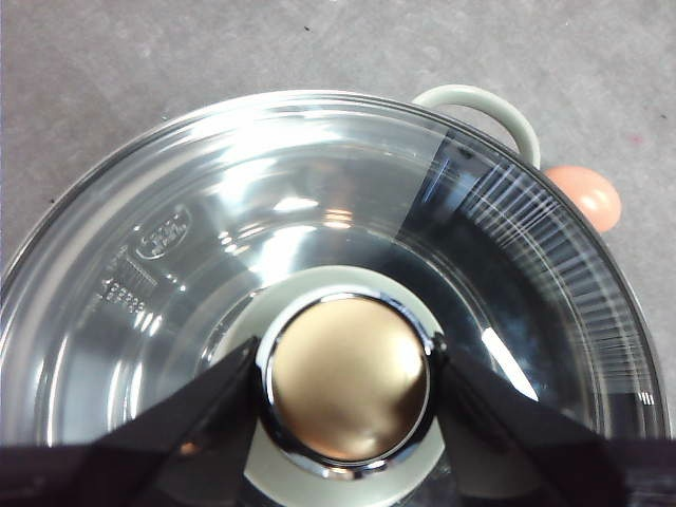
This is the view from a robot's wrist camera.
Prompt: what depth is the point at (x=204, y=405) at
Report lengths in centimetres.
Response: 9 centimetres

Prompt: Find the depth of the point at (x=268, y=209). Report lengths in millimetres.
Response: 228 millimetres

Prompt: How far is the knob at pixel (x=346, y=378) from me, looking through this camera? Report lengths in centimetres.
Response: 11 centimetres

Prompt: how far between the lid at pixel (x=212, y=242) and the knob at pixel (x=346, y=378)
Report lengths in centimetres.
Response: 13 centimetres

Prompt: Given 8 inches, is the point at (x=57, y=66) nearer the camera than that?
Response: no

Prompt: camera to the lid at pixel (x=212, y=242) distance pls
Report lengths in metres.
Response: 0.22 metres

